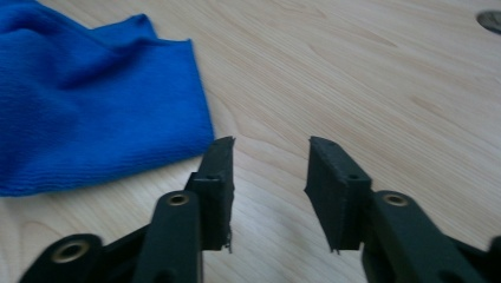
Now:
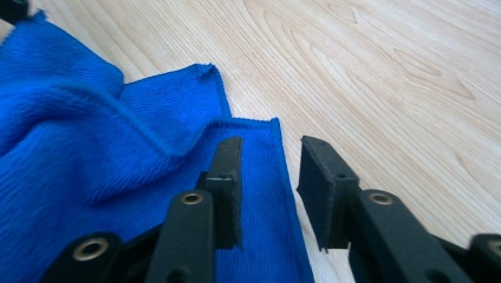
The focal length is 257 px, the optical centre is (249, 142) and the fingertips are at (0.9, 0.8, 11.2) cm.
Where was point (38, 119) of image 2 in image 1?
[22, 26]
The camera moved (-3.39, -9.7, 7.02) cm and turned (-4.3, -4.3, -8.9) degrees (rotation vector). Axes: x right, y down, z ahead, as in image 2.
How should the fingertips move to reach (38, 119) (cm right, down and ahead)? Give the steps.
In image 1: (22, 26)
Lens distortion: small
Corrected for the turn = (22, 26) rotated by (4.3, 4.3, 8.9) degrees = (67, -23)
Disparity in y = -23 − 119 = -142 px
Pixels from centre = -23 − 142 = -165 px
Depth = (focal length × move down − pixels from centre × move ahead) ÷ disparity = (257 × (-9.7) − (-165) × 7.02) ÷ (-142) = (-2492.9 − (-1158.3)) ÷ (-142) = -1334.6 ÷ (-142) = 9.4 cm
Right of the camera = (x − centre x) × depth ÷ focal length = (38 − 249) × 9.4 ÷ 257 = -7.7 cm
Down from the camera = (y − centre y) × depth ÷ focal length = (119 − 142) × 9.4 ÷ 257 = -0.8 cm
Offset = (right, down, depth) − fingertips = (-7.7, -0.8, 9.4) − (0.9, 0.8, 11.2) = (-8.6, -1.6, -1.8) cm
Between the fingers? no
